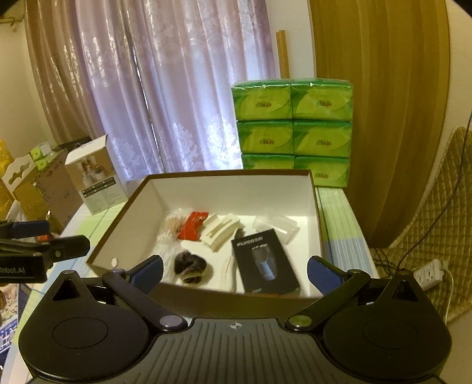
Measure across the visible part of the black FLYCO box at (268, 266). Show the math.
True span: about 7.7 cm
Endpoints: (240, 275), (288, 260)
Span in pixels = sqrt((288 - 240)^2 + (275 - 260)^2) = 50 px
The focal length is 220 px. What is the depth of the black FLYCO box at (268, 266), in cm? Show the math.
Depth = focal length * true span / span in pixels = 220 * 7.7 / 50 = 33.9 cm
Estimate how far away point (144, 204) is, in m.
0.442
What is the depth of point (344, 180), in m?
0.484
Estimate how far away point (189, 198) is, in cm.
48.2
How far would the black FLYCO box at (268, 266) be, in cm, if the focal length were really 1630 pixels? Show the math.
Depth = focal length * true span / span in pixels = 1630 * 7.7 / 50 = 251.0 cm
